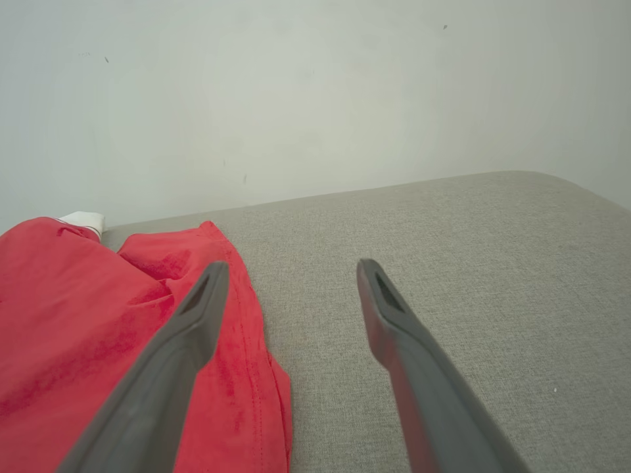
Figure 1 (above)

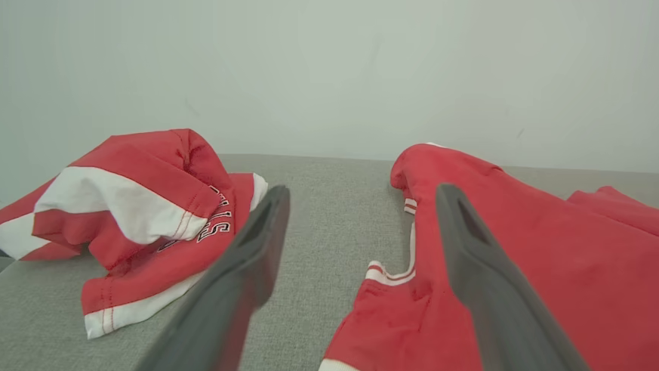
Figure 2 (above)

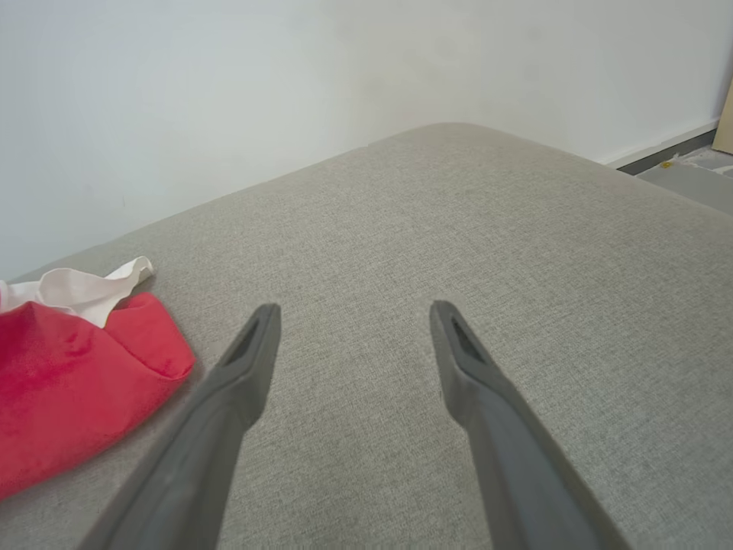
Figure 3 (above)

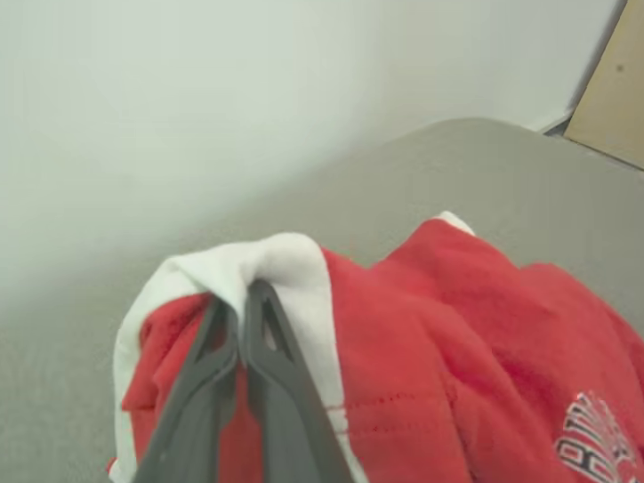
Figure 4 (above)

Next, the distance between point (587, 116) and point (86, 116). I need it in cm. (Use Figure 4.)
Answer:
126.0 centimetres
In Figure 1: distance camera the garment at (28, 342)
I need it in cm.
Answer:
24.2 centimetres
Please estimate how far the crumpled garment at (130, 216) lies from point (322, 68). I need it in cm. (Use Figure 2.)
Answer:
42.0 centimetres
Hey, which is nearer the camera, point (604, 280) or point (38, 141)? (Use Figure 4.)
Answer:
Point (38, 141)
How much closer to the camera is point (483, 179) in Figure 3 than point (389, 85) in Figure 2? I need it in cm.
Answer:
29.0 centimetres
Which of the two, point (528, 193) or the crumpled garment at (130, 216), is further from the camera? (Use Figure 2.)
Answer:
Point (528, 193)
